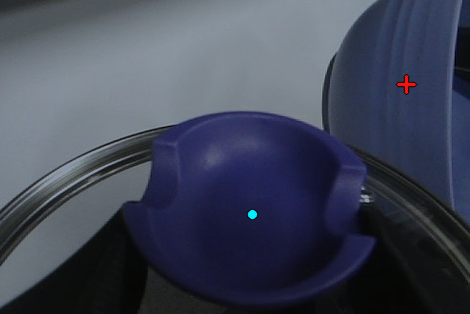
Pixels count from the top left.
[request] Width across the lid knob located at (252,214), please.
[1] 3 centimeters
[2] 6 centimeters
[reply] [2]
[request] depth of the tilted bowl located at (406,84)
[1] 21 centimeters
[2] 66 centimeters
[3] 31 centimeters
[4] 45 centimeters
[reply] [1]
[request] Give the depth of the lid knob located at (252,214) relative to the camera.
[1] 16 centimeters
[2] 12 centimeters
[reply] [2]
